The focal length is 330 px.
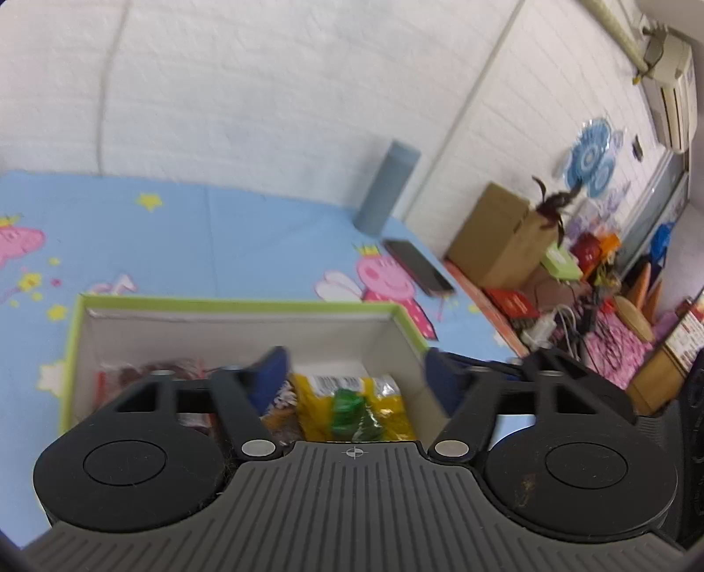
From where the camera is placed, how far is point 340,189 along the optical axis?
659mm

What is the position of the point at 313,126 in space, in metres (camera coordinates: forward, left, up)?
(0.543, 0.082, 0.268)

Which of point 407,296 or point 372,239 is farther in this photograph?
point 372,239

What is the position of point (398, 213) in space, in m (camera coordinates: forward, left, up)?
(0.772, -0.095, 0.149)

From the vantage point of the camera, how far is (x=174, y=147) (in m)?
0.453

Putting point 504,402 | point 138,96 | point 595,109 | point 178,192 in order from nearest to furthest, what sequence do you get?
point 504,402, point 138,96, point 178,192, point 595,109

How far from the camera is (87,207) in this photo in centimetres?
34.4

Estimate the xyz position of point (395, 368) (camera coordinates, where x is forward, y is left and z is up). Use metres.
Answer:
(0.311, -0.036, -0.092)

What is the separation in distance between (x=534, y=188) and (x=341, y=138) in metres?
0.697

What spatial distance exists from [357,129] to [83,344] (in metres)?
0.564

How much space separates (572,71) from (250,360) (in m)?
1.045

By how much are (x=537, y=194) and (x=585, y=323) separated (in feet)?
1.478

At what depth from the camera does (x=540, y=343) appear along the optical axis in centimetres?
74.9

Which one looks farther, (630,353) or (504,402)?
(630,353)

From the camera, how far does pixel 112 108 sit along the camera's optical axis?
1.161 feet

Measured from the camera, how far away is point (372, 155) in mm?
633

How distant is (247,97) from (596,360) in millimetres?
1217

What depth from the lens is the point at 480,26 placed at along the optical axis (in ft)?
1.636

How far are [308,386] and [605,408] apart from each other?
0.724ft

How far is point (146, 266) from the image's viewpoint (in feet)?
1.080

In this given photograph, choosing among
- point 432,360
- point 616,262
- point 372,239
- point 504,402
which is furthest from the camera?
point 616,262

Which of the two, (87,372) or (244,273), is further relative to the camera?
(244,273)

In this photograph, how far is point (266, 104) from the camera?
0.479 m
